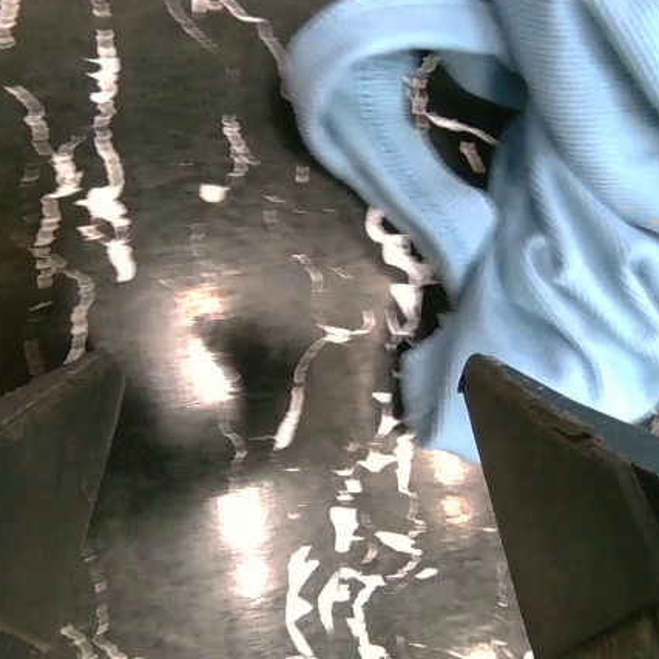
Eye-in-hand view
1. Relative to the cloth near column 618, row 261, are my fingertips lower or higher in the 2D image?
Lower.
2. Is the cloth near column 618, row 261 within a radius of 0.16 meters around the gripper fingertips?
Yes.
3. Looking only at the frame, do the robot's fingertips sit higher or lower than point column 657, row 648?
Higher.
